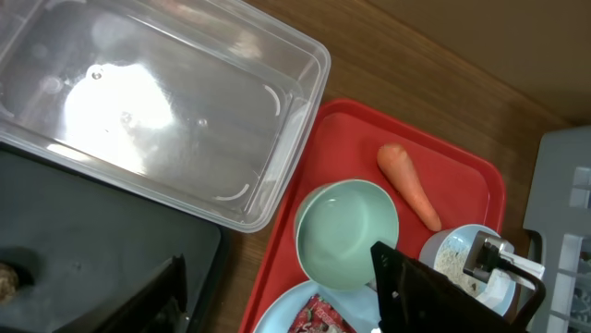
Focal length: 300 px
The black tray @ <92, 230> lies roughly 295 mm from the fingertips.
